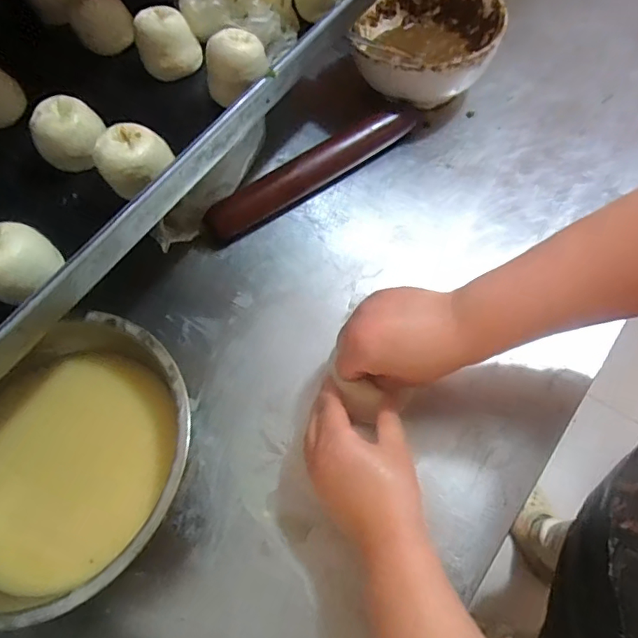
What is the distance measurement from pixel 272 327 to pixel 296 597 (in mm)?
230

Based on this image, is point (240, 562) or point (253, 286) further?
point (253, 286)

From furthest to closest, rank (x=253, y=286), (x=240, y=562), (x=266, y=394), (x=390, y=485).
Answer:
(x=253, y=286)
(x=266, y=394)
(x=240, y=562)
(x=390, y=485)

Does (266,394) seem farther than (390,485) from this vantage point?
Yes

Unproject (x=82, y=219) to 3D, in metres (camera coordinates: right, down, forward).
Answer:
(-0.258, -0.108, 0.538)

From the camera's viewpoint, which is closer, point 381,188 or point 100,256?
point 100,256

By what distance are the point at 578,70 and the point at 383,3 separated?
25.9 centimetres

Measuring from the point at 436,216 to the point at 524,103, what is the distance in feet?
0.662

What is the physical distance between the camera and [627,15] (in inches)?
26.66

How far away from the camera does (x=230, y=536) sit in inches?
15.41

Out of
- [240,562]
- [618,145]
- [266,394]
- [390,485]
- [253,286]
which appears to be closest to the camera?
[390,485]

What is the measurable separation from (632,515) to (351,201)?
386 millimetres

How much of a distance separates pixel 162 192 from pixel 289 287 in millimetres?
156

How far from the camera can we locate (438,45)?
1.974ft

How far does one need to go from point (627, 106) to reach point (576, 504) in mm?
832

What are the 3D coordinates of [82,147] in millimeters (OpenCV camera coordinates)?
(-205, -148, 428)

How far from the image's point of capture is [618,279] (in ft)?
0.974

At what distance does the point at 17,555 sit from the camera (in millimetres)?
352

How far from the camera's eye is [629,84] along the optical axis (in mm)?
603

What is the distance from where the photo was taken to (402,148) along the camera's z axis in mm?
577

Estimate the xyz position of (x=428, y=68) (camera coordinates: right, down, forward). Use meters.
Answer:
(0.114, -0.262, 0.516)

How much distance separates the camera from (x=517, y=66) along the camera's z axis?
62.4cm

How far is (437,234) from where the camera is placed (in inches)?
20.68
